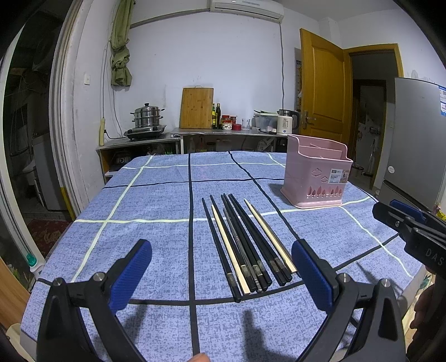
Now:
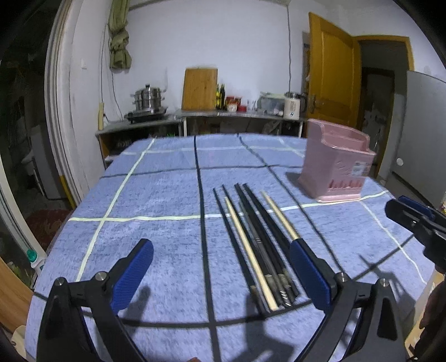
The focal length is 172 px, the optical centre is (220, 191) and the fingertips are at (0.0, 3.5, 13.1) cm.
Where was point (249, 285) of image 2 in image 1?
[226, 273]
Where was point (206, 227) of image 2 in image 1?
[193, 228]
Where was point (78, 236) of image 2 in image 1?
[83, 234]
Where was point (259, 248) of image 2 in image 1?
[238, 244]
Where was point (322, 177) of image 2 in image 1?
[300, 185]
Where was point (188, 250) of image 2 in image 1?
[177, 245]
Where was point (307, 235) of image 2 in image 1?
[283, 235]
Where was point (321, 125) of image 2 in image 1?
[298, 138]
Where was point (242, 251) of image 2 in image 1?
[223, 247]
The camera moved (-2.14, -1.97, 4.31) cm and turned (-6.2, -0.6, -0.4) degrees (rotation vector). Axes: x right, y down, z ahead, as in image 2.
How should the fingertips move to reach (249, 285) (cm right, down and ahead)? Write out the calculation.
Match in image 1: (226, 273)
Lens distortion: too large to triangulate
Depth by eye ~ 15.8 cm
Right of the camera ~ 3.1 cm
Down from the camera ~ 9.8 cm
From the fingertips = (right, down, depth) - fingertips = (3.1, 9.8, 15.8) - (0.0, 3.5, 13.1) = (3.1, 6.3, 2.7) cm
Between the fingers? no
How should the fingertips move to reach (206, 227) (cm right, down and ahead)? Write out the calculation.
Match in image 1: (193, 228)
Lens distortion: small
Corrected for the turn = (193, 228) rotated by (6.2, 0.6, 0.4) degrees = (195, 209)
Disparity in y = 209 - 227 = -18 px
Pixels from centre = 209 - 191 = 18 px
Depth = (focal length * move down - pixels from centre * move ahead) / disparity = (172 * (-1.97) - 18 * 4.31) / (-18) = (-338.84 - 77.58) / (-18) = -416.42 / (-18) = 23.1 cm
Right of the camera = (x - centre x) * depth / focal length = (206 - 220) * 23.1 / 172 = -1.9 cm
Down from the camera = (y - centre y) * depth / focal length = (227 - 191) * 23.1 / 172 = 4.8 cm
From the fingertips = (right, down, depth) - fingertips = (-1.9, 4.8, 23.1) - (0.0, 3.5, 13.1) = (-1.9, 1.3, 10.0) cm
Between the fingers? no
